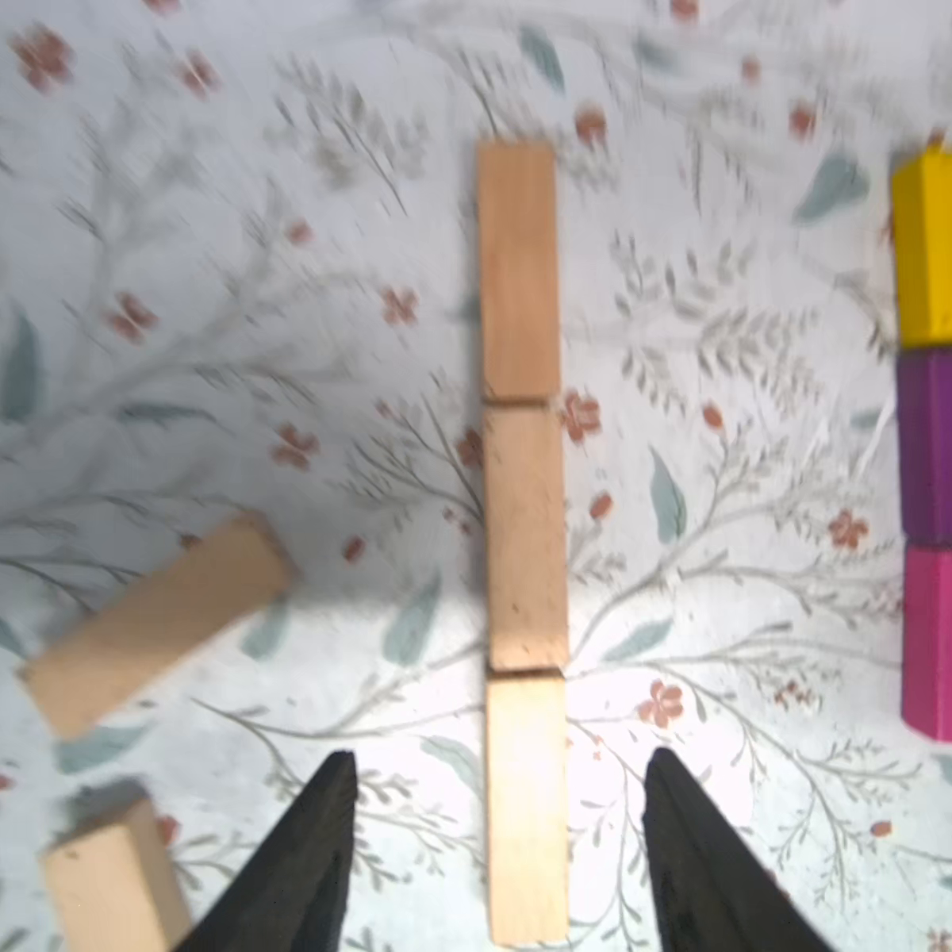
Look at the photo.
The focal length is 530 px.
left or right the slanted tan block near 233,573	Left.
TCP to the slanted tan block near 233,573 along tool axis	64 mm.
